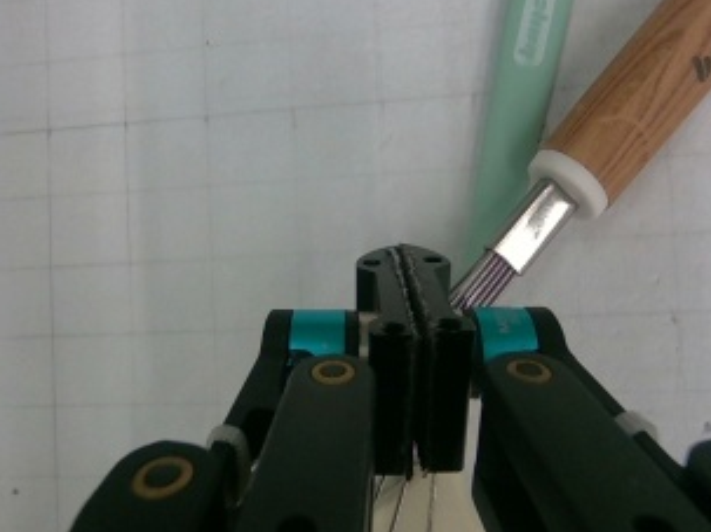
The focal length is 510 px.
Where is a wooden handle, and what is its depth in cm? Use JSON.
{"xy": [688, 43], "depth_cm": 11.2}
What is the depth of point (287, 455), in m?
0.055
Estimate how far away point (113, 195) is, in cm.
14.2
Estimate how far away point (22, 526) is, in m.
0.143
